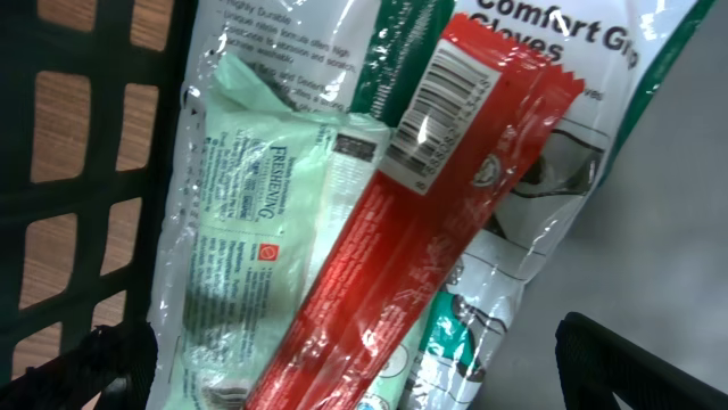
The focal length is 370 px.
1. Estimate how far the red stick pack sits to the left or right of the gripper tips. Give it in cm. Answer in JSON. Positive means right.
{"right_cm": 2.9}
2. How far must the jaws travel forward to reach the level of the red stick pack in cm? Answer in JSON.
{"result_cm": 1.1}
